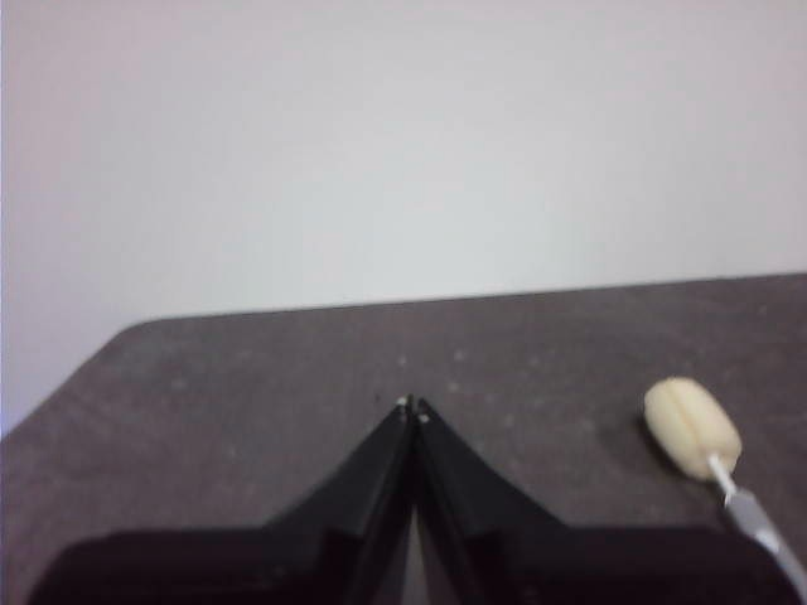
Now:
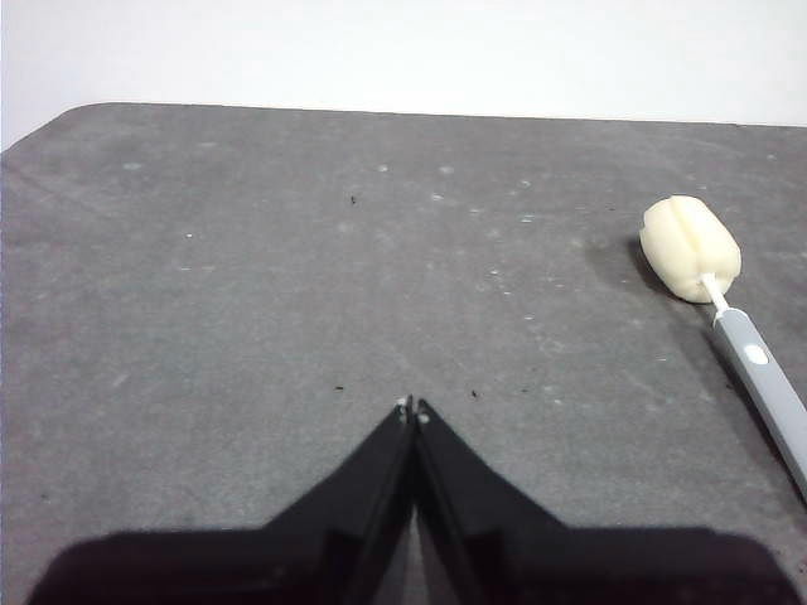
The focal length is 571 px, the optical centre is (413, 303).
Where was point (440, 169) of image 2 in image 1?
[455, 356]
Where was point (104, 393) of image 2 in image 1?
out of view
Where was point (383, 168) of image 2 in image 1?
[403, 360]
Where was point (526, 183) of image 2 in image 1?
[535, 363]
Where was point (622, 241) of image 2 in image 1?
[630, 419]
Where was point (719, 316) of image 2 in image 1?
[728, 502]
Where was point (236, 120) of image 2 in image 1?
[269, 325]
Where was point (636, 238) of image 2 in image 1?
[641, 418]
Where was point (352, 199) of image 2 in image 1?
[376, 396]
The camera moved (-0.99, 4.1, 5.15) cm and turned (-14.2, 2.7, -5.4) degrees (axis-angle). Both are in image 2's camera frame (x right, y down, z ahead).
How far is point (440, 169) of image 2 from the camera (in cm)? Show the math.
Match in image 1: (455, 356)
Lens distortion: small
Without the rotation = (455, 356) rotated by (14.2, -2.7, 5.4) degrees = (430, 216)
Shift in y = 216 − 169 = 47 px
Pixels from centre = 216 − 303 = -87 px
Depth = (focal length × move down − pixels from centre × move ahead) ÷ shift = (571 × 4.1 − (-87) × 5.15) ÷ 47 = (2341.1 − (-448.05)) ÷ 47 = 2789.15 ÷ 47 = 59.3 cm
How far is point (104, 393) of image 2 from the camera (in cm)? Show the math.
Match in image 1: out of view, so can't triangulate
Depth by eye ≈ 29.8 cm
